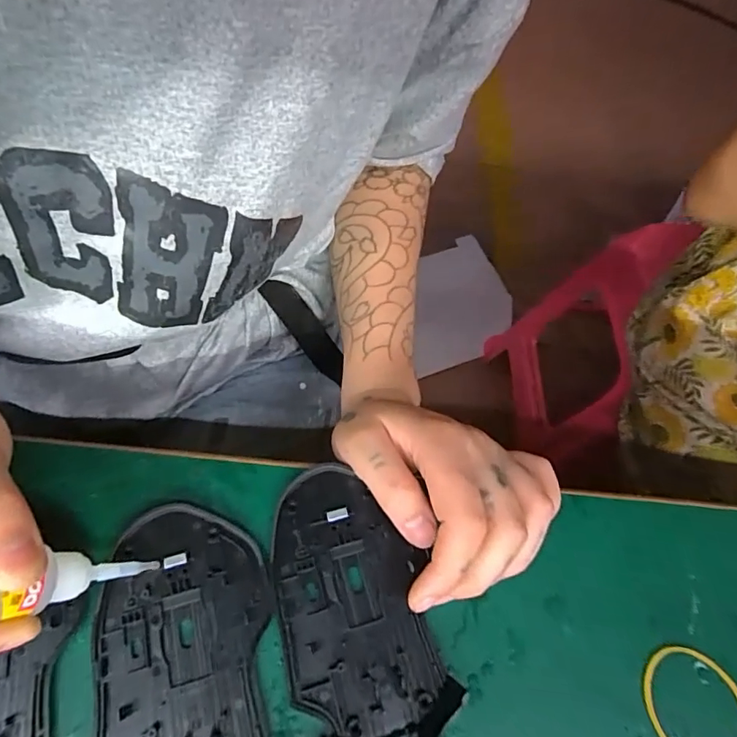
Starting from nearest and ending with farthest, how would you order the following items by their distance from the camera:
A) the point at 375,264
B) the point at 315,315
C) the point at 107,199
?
the point at 107,199 < the point at 375,264 < the point at 315,315

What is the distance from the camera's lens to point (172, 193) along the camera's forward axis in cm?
18.4

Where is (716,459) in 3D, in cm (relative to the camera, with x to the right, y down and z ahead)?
(33.8, 8.7, 52.2)

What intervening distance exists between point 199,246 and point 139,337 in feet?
0.223

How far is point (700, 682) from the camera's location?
24.0cm

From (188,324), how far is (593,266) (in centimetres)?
77.1

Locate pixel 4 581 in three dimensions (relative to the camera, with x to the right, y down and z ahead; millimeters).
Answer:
(-114, 66, 149)

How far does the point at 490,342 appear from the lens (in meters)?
1.127

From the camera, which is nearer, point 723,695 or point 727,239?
point 723,695

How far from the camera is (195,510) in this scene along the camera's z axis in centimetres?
23.8

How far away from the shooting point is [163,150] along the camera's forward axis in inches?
6.84

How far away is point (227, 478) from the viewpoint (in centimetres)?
24.9

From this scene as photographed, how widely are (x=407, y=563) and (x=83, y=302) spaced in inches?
7.94

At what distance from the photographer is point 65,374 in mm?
313

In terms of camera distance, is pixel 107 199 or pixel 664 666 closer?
pixel 107 199

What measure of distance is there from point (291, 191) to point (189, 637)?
19.8cm

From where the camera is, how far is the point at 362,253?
0.334 m

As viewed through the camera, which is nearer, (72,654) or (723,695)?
(72,654)

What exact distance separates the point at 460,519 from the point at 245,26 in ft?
0.664

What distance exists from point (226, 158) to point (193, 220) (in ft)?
0.095

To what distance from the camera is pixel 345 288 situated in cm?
33.8

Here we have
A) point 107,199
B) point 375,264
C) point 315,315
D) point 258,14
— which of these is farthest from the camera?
point 315,315

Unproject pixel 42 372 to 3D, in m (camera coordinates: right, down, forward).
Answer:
(-0.217, 0.002, 0.310)
